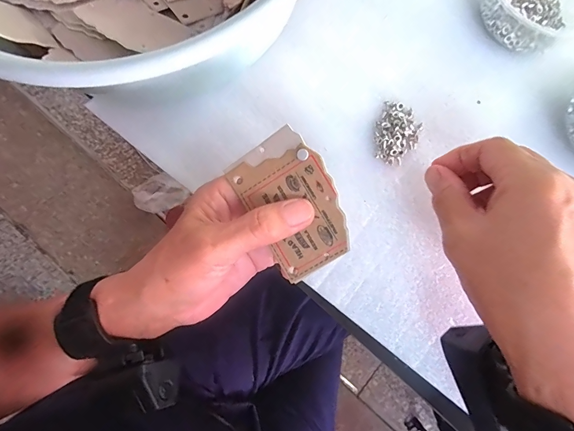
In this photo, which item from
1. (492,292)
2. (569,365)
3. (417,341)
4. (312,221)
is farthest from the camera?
(417,341)

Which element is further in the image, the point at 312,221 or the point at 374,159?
the point at 374,159

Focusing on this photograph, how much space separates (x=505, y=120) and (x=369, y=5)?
0.496 ft

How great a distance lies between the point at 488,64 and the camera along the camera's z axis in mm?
297

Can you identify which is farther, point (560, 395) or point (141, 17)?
point (141, 17)

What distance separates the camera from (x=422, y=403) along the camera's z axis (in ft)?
3.08

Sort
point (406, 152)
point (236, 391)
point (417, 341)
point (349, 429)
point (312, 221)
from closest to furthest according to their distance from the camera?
point (312, 221)
point (417, 341)
point (406, 152)
point (236, 391)
point (349, 429)

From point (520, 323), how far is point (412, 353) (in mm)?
100

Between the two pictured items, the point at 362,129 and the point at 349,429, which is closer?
the point at 362,129

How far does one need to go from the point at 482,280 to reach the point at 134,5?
30.2 cm

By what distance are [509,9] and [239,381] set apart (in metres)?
0.45

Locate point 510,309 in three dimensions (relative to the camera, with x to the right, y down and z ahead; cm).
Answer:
(10.6, 4.4, 16.3)

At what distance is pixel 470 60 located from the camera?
0.30m

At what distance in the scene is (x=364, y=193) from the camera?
0.892ft

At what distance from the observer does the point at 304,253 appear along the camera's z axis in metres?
0.21

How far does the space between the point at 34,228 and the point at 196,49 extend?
1.12m

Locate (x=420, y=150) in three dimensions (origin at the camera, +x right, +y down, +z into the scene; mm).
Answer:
(108, -53, 278)

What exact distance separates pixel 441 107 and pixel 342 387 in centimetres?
85.6

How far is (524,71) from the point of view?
293mm

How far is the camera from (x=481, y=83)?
0.964 feet

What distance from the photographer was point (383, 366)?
953 mm

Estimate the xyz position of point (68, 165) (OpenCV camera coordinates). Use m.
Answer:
(-0.697, -0.159, 1.094)

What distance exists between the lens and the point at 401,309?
0.825ft
